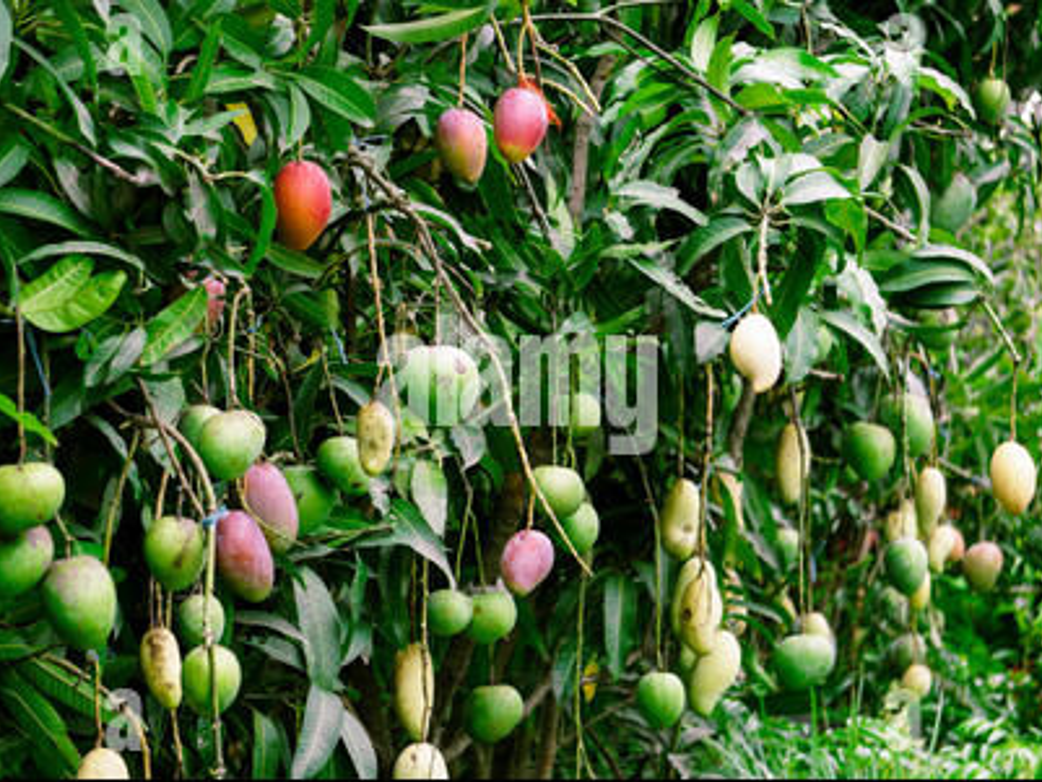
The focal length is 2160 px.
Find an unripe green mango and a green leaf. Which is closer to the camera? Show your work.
Unripe green mango: at (79, 601), depth ≈ 223.4 cm
Green leaf: at (318, 627), depth ≈ 265.2 cm
Depths: 223.4 < 265.2
Closer: unripe green mango
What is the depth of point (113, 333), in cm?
240.6
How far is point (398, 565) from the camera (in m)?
2.84
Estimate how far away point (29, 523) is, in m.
2.22
